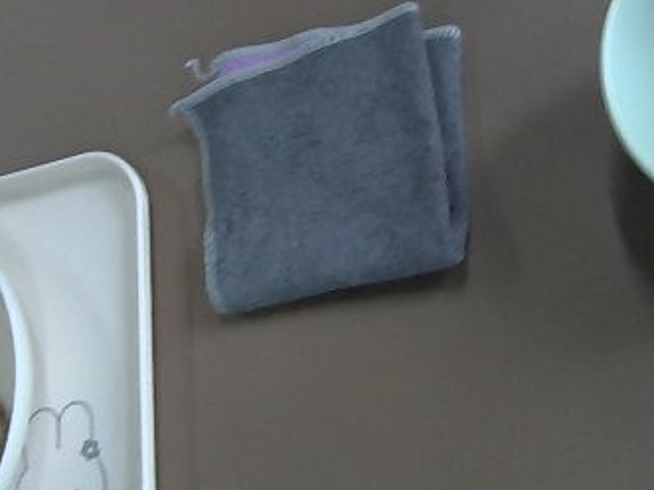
Q1. How far is the surface at [562, 14] located from the surface at [417, 350]? Use a full sentence.
A1. The distance from the surface at [562, 14] to the surface at [417, 350] is 16.2 cm.

Q2. the surface at [562, 14] further than 30 cm from cam
A2. yes

Q3. Where along the depth axis is the surface at [242, 358], counting from the camera? Use a full sentence.
A3. Looking through the camera, the surface at [242, 358] is about 43.0 cm away.

Q4. From the camera, how far is the surface at [417, 350]? Use a full sentence.
A4. The distance from the camera to the surface at [417, 350] comes out to 39.3 cm.

Q5. Along the viewing direction, how far away is the surface at [220, 467]? Use a full sentence.
A5. The camera is separated from the surface at [220, 467] by 42.3 cm.

Q6. Looking at this photo, what's the depth of the surface at [196, 350]? Use a full sentence.
A6. Along the camera's viewing axis, the surface at [196, 350] is 44.2 cm out.

